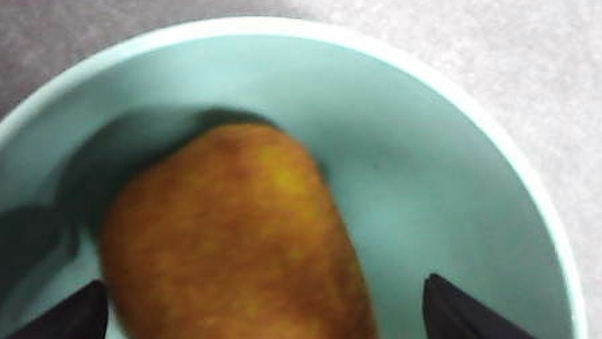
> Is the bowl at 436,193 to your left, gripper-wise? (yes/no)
no
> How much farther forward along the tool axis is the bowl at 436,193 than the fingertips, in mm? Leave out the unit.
22
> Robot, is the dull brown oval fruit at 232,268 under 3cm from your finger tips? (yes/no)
yes
